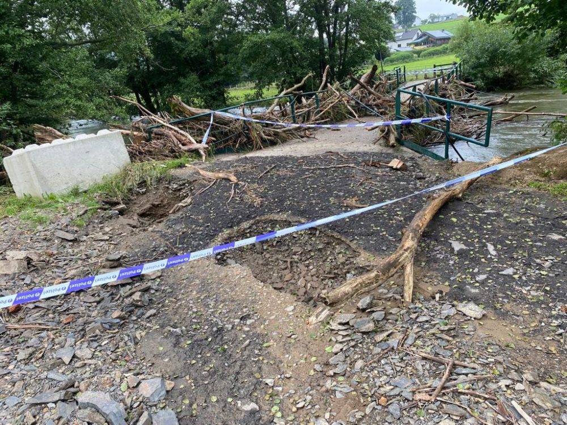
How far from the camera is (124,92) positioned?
17.6m

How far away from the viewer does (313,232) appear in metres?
4.70

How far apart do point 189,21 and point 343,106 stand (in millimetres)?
16215

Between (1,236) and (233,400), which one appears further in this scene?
(1,236)

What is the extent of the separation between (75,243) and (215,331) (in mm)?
2888

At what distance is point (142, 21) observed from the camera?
1528 centimetres

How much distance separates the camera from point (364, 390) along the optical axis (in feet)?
7.98

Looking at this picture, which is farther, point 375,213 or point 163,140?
point 163,140

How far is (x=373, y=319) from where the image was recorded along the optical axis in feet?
9.92

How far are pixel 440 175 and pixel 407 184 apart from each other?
763 mm

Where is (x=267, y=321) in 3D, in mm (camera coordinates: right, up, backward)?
(-150, -1013, -3318)

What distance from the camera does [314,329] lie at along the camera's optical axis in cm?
311

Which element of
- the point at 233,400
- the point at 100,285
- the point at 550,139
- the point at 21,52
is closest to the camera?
the point at 233,400

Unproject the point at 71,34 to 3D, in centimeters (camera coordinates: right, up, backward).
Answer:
(-887, 744, -1498)

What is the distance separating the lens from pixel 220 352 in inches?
117

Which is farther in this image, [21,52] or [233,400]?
[21,52]

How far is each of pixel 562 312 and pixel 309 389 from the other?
205 cm

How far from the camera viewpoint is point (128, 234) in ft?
17.2

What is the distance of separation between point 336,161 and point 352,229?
271 centimetres

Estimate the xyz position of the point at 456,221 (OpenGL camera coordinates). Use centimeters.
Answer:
(207, -11, -429)

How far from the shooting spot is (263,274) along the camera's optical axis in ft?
14.0

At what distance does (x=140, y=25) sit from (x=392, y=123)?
1318 centimetres

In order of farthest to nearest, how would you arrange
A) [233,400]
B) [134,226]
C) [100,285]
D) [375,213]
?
1. [134,226]
2. [375,213]
3. [100,285]
4. [233,400]
